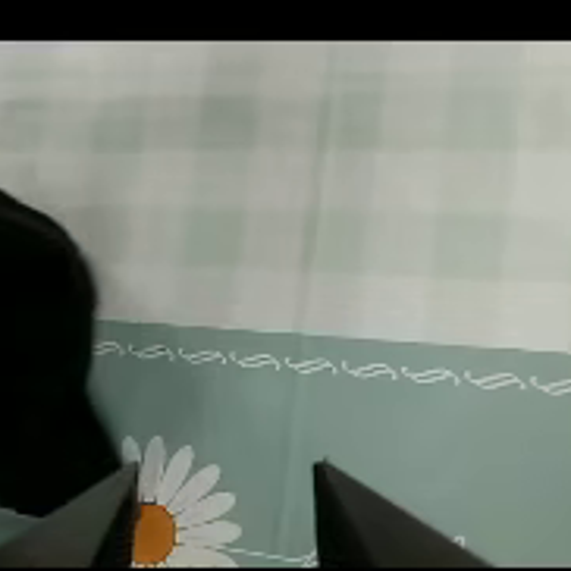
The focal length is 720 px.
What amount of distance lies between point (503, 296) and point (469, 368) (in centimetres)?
4.8

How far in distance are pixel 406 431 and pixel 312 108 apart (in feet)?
0.73

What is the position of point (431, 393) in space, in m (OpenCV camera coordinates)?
(0.086, 0.064, 0.432)

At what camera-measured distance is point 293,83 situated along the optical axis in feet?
1.66

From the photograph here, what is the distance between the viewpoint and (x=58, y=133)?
0.54 m

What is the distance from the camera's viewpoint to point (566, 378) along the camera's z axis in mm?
420

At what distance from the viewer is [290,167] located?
0.49 metres

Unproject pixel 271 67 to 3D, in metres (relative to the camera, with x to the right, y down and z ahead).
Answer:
(-0.010, -0.150, 0.512)

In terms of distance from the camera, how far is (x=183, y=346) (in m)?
0.47

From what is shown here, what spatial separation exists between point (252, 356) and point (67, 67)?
0.27m

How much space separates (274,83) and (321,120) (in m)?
0.04

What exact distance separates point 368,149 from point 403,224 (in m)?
0.06

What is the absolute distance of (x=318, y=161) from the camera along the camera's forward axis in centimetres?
48.8

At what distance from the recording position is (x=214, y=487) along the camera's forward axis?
0.44 metres

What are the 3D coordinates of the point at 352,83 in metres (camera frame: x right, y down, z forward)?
(0.044, -0.134, 0.497)

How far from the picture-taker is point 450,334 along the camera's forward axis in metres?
0.44

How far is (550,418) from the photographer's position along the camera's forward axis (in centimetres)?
41.4

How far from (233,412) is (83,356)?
0.12m
